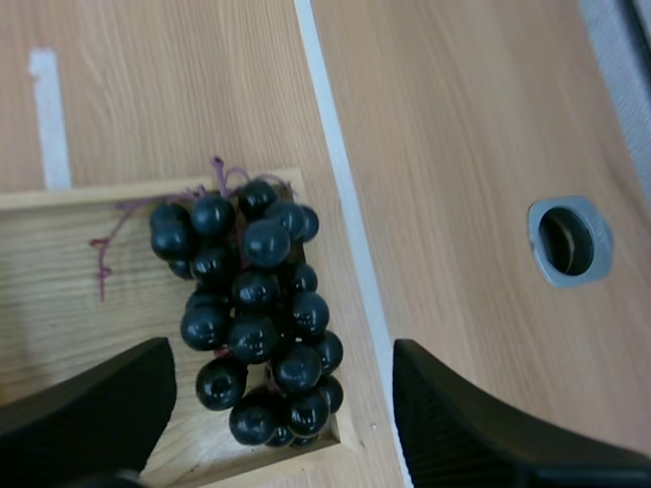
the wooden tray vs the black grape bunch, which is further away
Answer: wooden tray
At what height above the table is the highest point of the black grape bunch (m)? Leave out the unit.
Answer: 0.071
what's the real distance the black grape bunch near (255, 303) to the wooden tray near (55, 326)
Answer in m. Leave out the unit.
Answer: 0.109
